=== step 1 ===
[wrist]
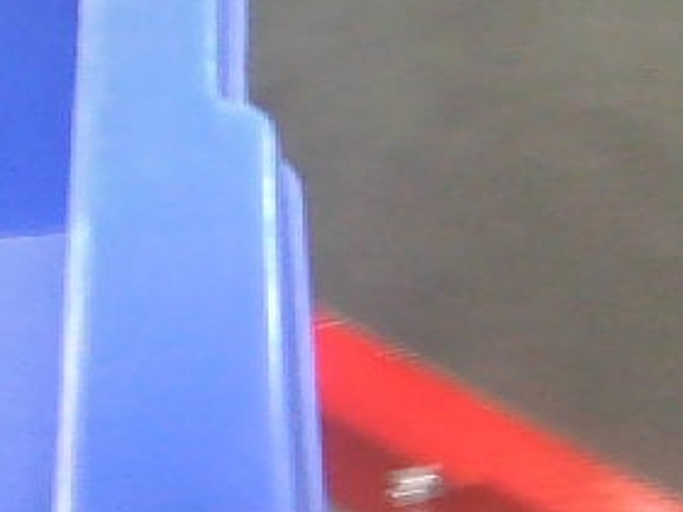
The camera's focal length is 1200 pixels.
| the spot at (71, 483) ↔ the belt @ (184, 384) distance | 1.4 cm |
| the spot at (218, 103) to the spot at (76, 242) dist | 2.2 cm |
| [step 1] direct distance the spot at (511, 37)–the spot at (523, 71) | 2.7 cm |
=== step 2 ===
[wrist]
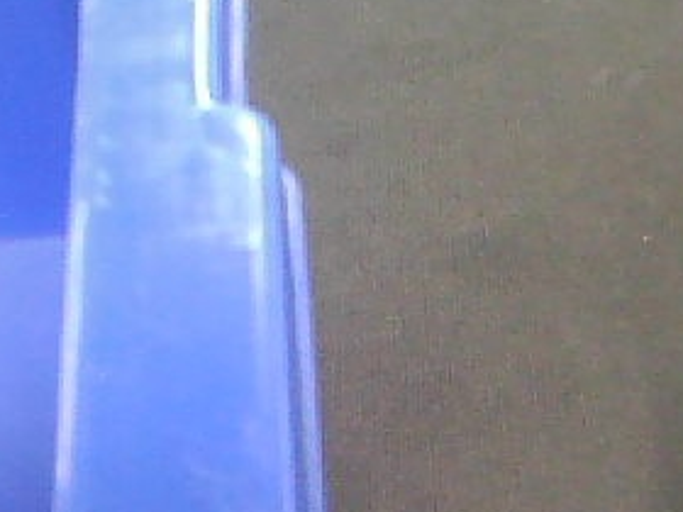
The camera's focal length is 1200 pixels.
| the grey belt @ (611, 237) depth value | 60.0 cm |
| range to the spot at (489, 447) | 52.6 cm |
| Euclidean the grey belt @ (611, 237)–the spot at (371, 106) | 14.0 cm |
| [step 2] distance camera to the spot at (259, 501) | 9.9 cm |
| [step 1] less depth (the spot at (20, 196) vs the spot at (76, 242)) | The spot at (76, 242) |
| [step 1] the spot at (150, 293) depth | 11.4 cm |
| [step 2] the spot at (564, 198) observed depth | 61.4 cm |
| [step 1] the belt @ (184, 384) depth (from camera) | 10.9 cm |
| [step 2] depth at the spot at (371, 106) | 64.9 cm |
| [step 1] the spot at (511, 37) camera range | 68.6 cm |
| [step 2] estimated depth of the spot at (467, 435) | 52.9 cm |
